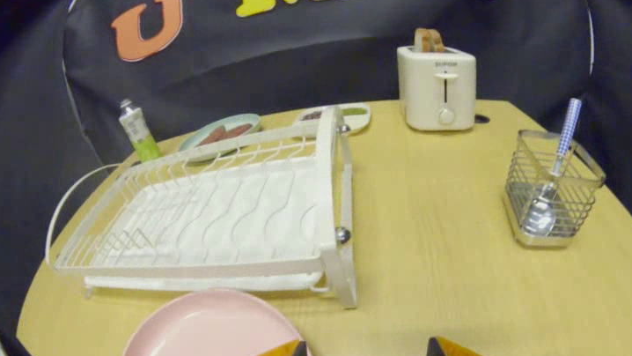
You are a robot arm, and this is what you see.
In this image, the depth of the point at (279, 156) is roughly 0.498 metres.
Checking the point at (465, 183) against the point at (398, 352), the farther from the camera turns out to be the point at (465, 183).
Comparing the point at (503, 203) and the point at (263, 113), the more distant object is the point at (263, 113).
